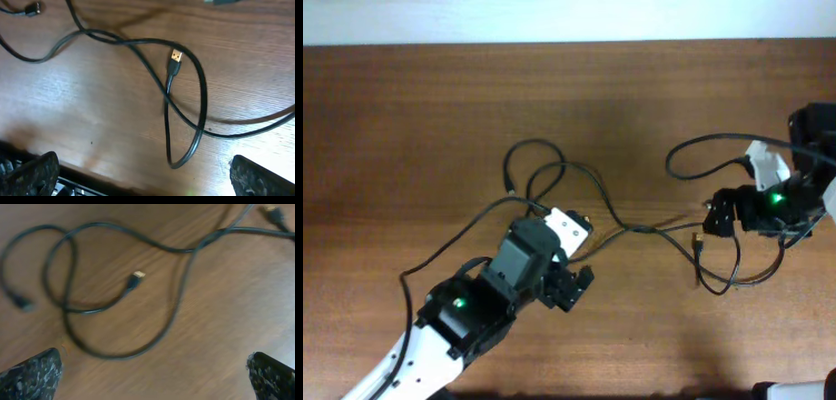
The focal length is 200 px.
Q1. Determine the axial distance between the fingertips and the dark plug seen at x=23, y=303. Reply in plain English.
A1. It's 0.168 m.

Q2. On which side, left or right, of the fingers is the dark plug seen at x=23, y=303? Reply in plain English.
A2. Easy: left.

